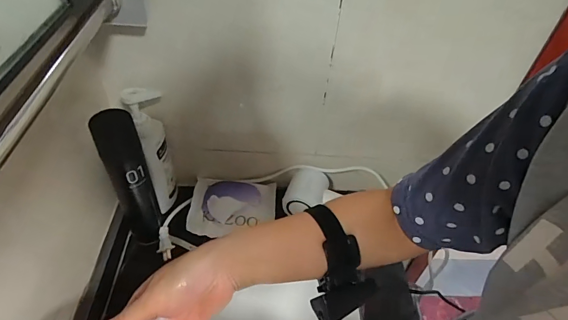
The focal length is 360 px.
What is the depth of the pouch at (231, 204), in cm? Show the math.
Edge pixels: (189, 208), (275, 208)
Actual span ≈ 14.9 cm
Apparent span = 275 - 189 = 86 px
Depth = focal length * actual span / apparent span = 360 * 14.9 / 86 = 62.4 cm
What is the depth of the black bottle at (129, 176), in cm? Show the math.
Edge pixels: (103, 110), (153, 241)
Actual span ≈ 20.2 cm
Apparent span = sqrt((153 - 103)^2 + (241 - 110)^2) = 140 px
Depth = focal length * actual span / apparent span = 360 * 20.2 / 140 = 51.9 cm
